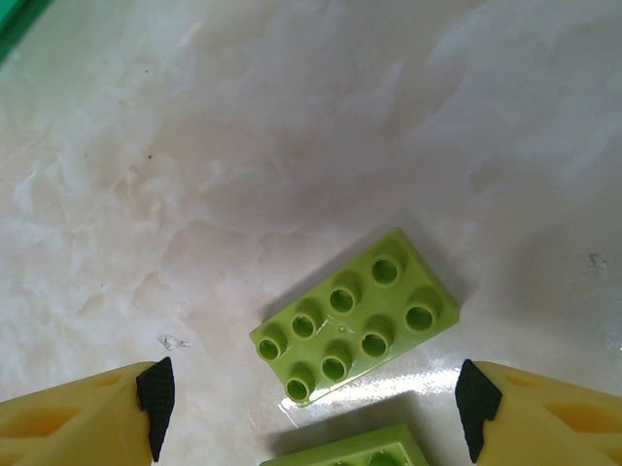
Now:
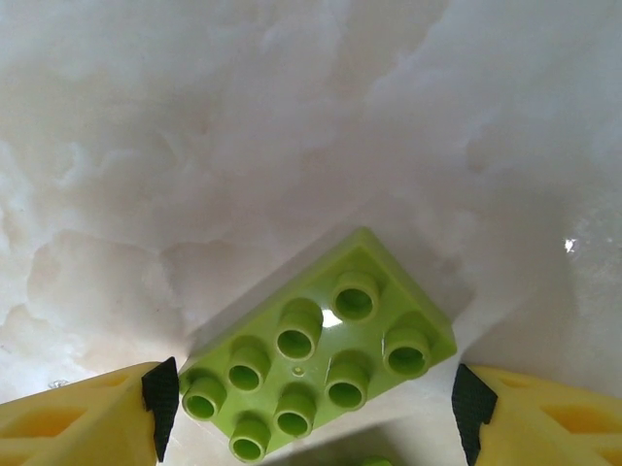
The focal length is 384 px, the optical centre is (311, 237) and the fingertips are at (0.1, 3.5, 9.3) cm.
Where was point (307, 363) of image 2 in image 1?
[348, 321]
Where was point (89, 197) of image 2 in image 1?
[217, 198]
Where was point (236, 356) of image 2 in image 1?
[299, 310]
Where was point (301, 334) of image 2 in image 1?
[346, 293]
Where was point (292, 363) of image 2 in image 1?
[337, 320]
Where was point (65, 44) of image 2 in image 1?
[224, 102]
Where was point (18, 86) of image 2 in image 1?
[191, 126]
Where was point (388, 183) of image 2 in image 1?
[416, 198]
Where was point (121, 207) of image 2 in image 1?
[237, 206]
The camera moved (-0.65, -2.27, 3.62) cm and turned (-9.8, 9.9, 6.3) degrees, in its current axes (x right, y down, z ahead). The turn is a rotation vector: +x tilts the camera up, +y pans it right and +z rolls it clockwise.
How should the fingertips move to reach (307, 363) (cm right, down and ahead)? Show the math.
Match in image 1: (348, 321)
Lens distortion: small
Corrected for the turn = (348, 321) rotated by (9.8, -9.9, -6.3) degrees = (287, 253)
Disparity in y = 253 - 363 = -110 px
Pixels from centre = 253 - 237 = 16 px
Depth = (focal length · move down - pixels from centre · move ahead) / disparity = (384 · (-2.27) - 16 · 3.62) / (-110) = (-871.68 - 57.92) / (-110) = -929.6 / (-110) = 8.5 cm
Right of the camera = (x - centre x) · depth / focal length = (307 - 311) · 8.5 / 384 = -0.1 cm
Down from the camera = (y - centre y) · depth / focal length = (363 - 237) · 8.5 / 384 = 2.8 cm
Offset = (right, down, depth) - fingertips = (-0.1, 2.8, 8.5) - (0.1, 3.5, 9.3) = (-0.2, -0.7, -0.8) cm
Between the fingers? maybe
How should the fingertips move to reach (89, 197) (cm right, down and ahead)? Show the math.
Match in image 1: (217, 198)
Lens distortion: small
Corrected for the turn = (217, 198) rotated by (9.8, -9.9, -6.3) degrees = (130, 141)
Disparity in y = 141 - 197 = -56 px
Pixels from centre = 141 - 237 = -96 px
Depth = (focal length · move down - pixels from centre · move ahead) / disparity = (384 · (-2.27) - (-96) · 3.62) / (-56) = (-871.68 - (-347.52)) / (-56) = -524.16 / (-56) = 9.4 cm
Right of the camera = (x - centre x) · depth / focal length = (89 - 311) · 9.4 / 384 = -5.4 cm
Down from the camera = (y - centre y) · depth / focal length = (197 - 237) · 9.4 / 384 = -1.0 cm
Offset = (right, down, depth) - fingertips = (-5.4, -1.0, 9.4) - (0.1, 3.5, 9.3) = (-5.5, -4.5, 0.1) cm
Between the fingers? no
